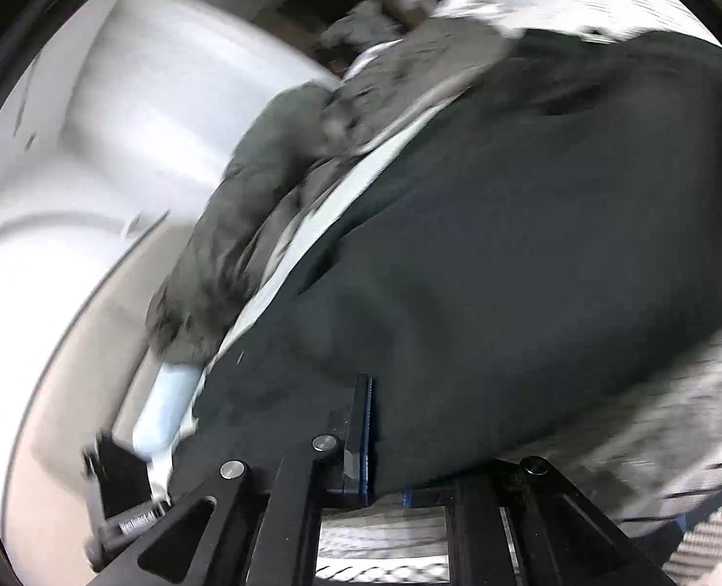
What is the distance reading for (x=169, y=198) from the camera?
5.873 ft

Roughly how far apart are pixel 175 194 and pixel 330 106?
1670mm

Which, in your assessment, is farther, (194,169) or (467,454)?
(194,169)

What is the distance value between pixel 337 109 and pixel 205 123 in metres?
1.362

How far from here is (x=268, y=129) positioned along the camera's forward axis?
2.500 feet

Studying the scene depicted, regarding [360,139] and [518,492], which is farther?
[360,139]

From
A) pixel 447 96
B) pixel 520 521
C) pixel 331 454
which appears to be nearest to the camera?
pixel 520 521

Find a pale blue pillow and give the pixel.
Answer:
[164, 413]

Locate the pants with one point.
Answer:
[512,267]

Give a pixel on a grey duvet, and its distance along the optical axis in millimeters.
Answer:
(231,247), 787 millimeters

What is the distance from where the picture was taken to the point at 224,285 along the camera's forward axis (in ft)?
2.574

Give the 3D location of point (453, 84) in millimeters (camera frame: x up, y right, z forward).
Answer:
(374, 158, 419)

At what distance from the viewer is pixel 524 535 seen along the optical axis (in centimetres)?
4.5

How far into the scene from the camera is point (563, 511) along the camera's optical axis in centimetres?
4.4

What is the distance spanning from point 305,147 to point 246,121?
45.73 inches

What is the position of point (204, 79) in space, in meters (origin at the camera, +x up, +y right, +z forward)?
(1.308, -0.967, 1.298)

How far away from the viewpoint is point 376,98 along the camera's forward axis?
0.665 meters

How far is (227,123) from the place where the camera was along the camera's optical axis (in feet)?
4.986

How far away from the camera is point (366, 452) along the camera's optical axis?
0.257 feet

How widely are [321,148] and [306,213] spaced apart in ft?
0.601
